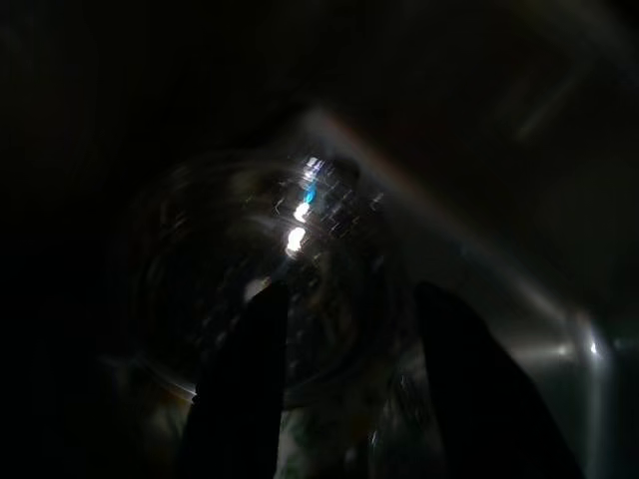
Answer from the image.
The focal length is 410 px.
Of the point at <619, 37> and the point at <298, 148>, which has the smaller depth? the point at <619, 37>
what is distance of the point at <574, 367> to the camera approx. 39.5 cm
Which is closer: the point at <612, 444>, the point at <201, 279>? the point at <201, 279>
need distance the point at <201, 279> to the point at <612, 444> approx. 38.4 cm
Estimate, in the real 3D scene, the distance from the point at <619, 37> to the point at <574, 367>. approx. 29.9 cm
Roughly how much farther back than the point at <491, 18> is the point at <418, 225>? approx. 13.1 cm
